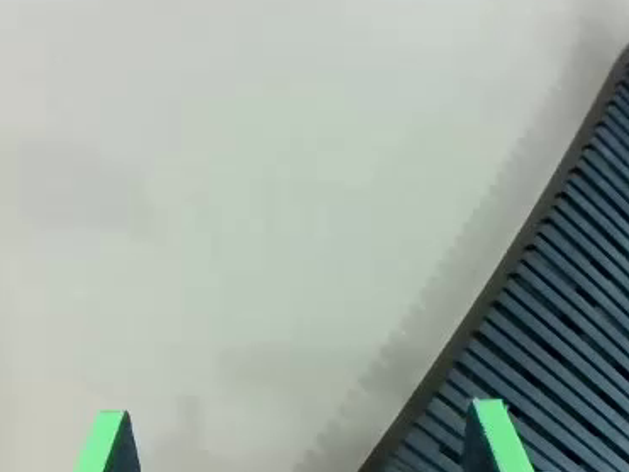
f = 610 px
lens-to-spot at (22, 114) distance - 25.3 cm
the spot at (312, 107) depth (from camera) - 27.8 cm
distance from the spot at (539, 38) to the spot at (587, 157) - 7.8 cm
